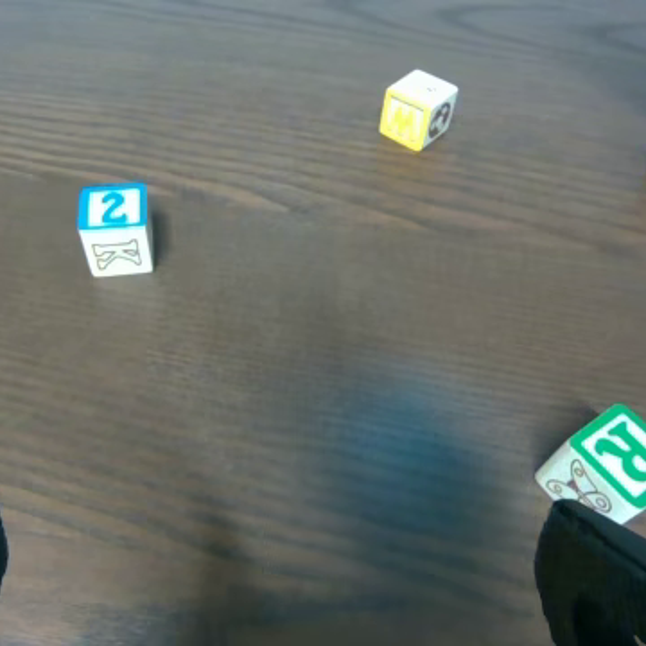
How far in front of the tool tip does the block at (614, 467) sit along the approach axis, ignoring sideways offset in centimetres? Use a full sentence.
Along where the gripper points, the separation between its tips and the block at (614, 467) is 8.0 cm.
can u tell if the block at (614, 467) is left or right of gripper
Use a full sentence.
To line up with the block at (614, 467), the gripper must shift right.
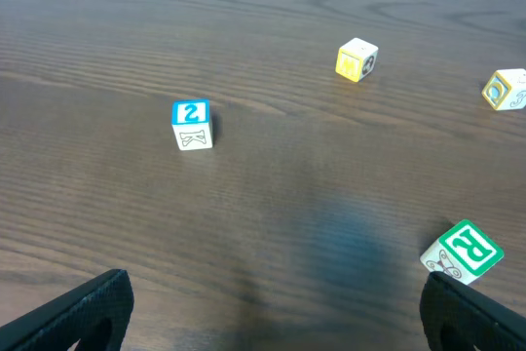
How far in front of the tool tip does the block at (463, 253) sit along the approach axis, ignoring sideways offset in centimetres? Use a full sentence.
Along where the gripper points, the separation between its tips and the block at (463, 253) is 8.0 cm.
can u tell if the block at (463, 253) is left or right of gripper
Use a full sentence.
To line up with the block at (463, 253), the gripper must shift right.
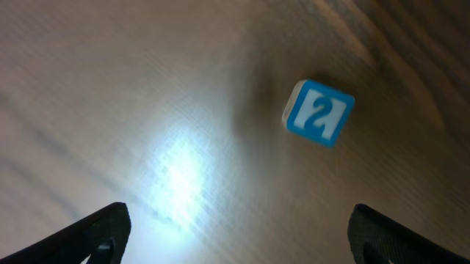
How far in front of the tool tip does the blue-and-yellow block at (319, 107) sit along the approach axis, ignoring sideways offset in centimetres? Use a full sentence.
Along where the gripper points, the separation between its tips and the blue-and-yellow block at (319, 107) is 5.2 cm.
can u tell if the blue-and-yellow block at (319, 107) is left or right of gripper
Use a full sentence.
To line up with the blue-and-yellow block at (319, 107), the gripper must shift right.
